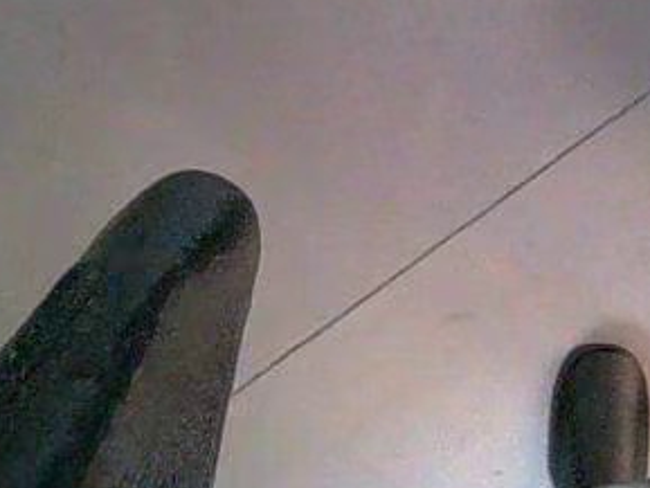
Along the camera's viewing axis, pixel <430, 21> is 62.5cm out.
The camera is separated from pixel <221, 340> by 9.5cm.
In camera coordinates, pixel <572, 313> has a depth of 62.5cm.
Of the two, pixel <486, 468> and pixel <52, 351>, the farther is pixel <486, 468>.
Pixel <360, 221> is at a depth of 63.1cm.
The depth of pixel <282, 399> is 65.0cm.
